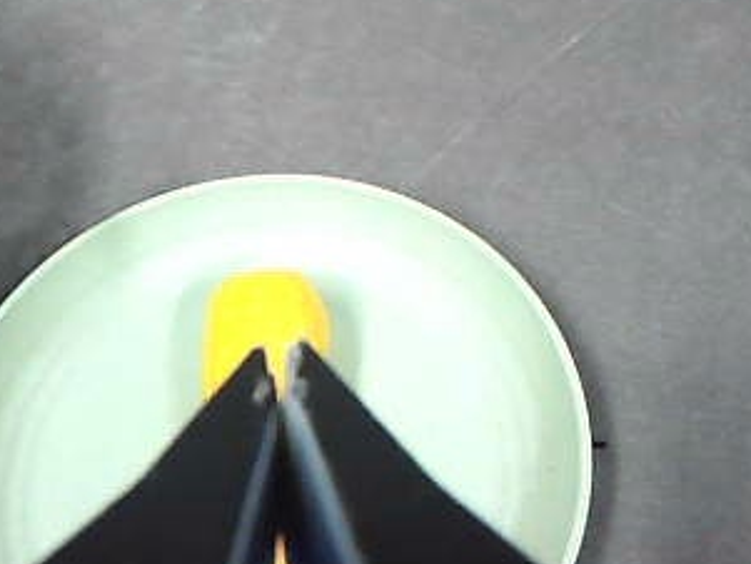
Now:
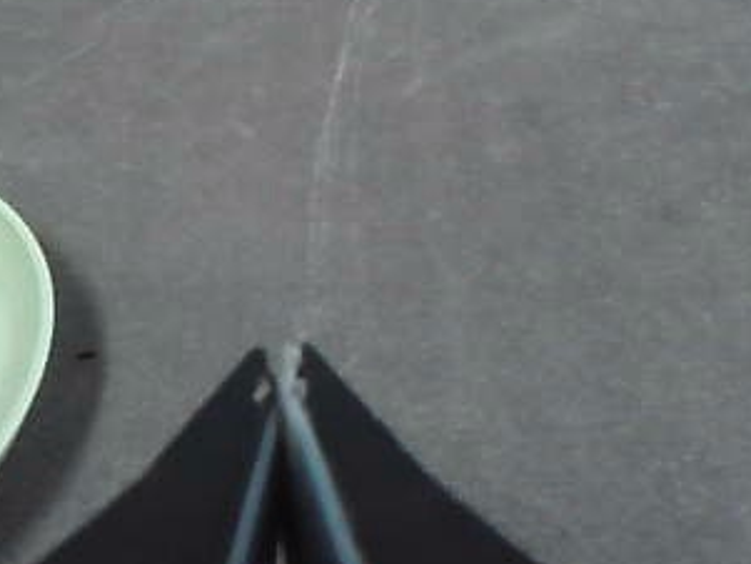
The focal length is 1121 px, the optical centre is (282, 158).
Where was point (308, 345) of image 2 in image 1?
out of view
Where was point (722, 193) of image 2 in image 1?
out of view
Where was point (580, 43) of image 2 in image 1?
out of view
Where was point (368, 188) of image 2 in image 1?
out of view
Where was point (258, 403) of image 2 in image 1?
on the gripper
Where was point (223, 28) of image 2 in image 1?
[720, 24]
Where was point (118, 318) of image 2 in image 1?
[625, 403]
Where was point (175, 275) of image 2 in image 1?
[678, 361]
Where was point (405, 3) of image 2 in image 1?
out of view
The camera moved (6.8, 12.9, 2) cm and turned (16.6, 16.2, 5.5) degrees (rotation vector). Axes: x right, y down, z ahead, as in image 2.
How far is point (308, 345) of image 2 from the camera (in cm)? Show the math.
In image 1: out of view, so can't triangulate
Estimated depth ≈ 30.8 cm
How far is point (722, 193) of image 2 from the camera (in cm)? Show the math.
In image 1: out of view, so can't triangulate
Estimated depth ≈ 37.0 cm
